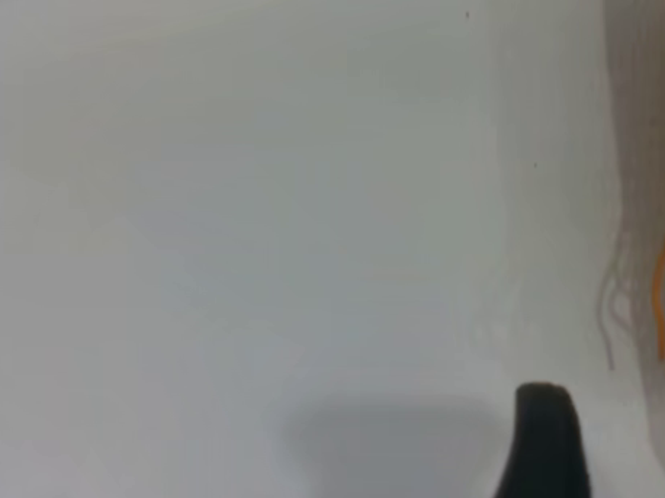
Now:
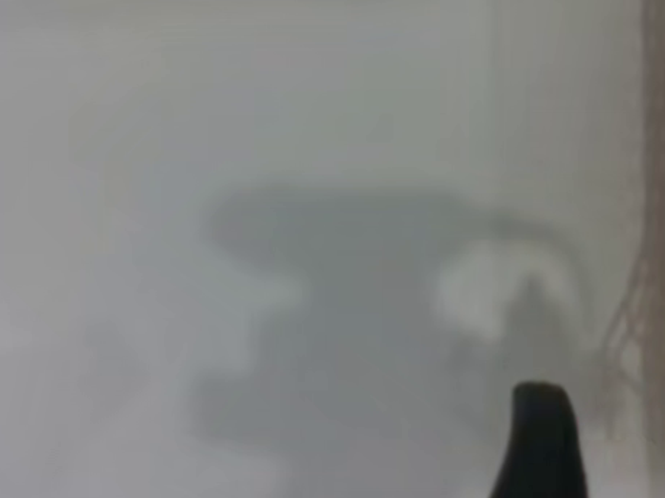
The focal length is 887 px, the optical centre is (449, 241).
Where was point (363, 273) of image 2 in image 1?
[412, 256]
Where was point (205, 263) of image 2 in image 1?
[295, 256]
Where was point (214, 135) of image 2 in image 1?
[298, 165]
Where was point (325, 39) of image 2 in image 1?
[376, 93]
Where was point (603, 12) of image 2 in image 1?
[577, 58]
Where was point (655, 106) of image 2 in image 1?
[623, 121]
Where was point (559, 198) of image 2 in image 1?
[556, 192]
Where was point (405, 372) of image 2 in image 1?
[448, 327]
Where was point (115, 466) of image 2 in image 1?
[233, 409]
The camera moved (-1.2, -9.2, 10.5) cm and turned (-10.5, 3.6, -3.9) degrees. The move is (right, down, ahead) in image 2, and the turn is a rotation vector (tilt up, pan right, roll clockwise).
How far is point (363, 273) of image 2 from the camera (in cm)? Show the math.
In image 1: (412, 256)
Lens distortion: small
With the camera's turn undone = (412, 256) rotated by (10.5, -3.6, 3.9) degrees = (360, 87)
Disparity in y = 87 − 273 = -186 px
Pixels from centre = 87 − 241 = -154 px
Depth = (focal length × move down − pixels from centre × move ahead) / disparity = (887 × (-9.2) − (-154) × 10.5) / (-186) = (-8160.4 − (-1617)) / (-186) = -6543.4 / (-186) = 35.2 cm
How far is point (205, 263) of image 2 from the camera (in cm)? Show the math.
In image 1: (295, 256)
Lens distortion: small
With the camera's turn undone = (295, 256) rotated by (10.5, -3.6, 3.9) degrees = (239, 78)
Disparity in y = 78 − 263 = -185 px
Pixels from centre = 78 − 241 = -163 px
Depth = (focal length × move down − pixels from centre × move ahead) / disparity = (887 × (-9.2) − (-163) × 10.5) / (-185) = (-8160.4 − (-1711.5)) / (-185) = -6448.9 / (-185) = 34.9 cm
